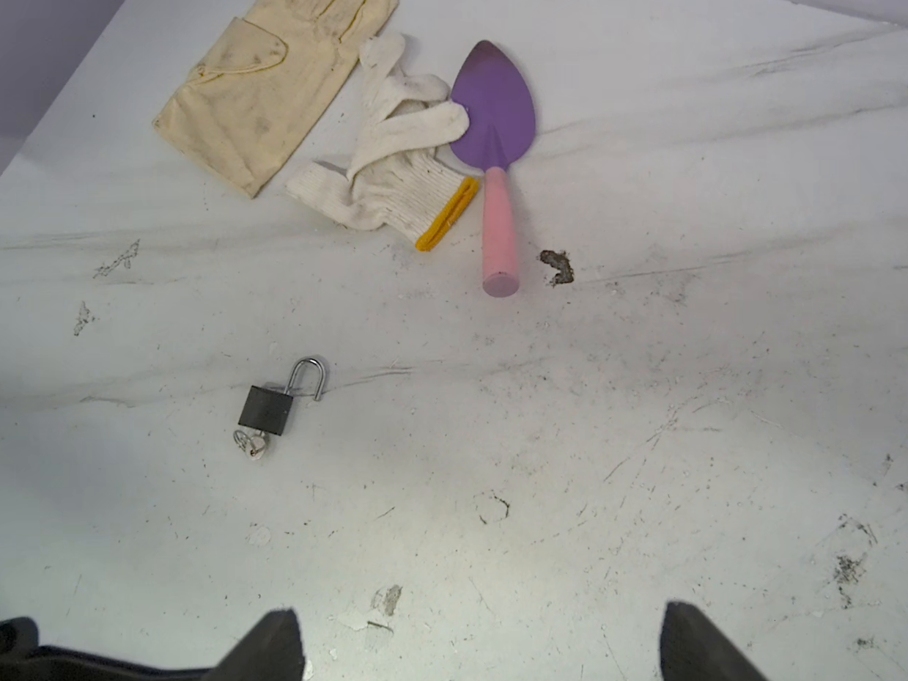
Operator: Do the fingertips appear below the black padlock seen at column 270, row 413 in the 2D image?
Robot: Yes.
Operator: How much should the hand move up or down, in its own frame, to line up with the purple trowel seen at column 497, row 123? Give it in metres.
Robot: Move the gripper 0.061 metres up.
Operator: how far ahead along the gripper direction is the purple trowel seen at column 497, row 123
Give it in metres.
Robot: Around 0.371 metres forward.
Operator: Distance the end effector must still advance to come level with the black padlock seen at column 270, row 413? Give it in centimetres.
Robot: Around 24.0 centimetres to go.
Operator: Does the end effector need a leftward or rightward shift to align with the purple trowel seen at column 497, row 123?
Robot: Pretty sure it's right.
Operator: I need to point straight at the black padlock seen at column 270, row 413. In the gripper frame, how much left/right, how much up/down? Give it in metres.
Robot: The gripper should go 0.146 metres left and 0.111 metres down.
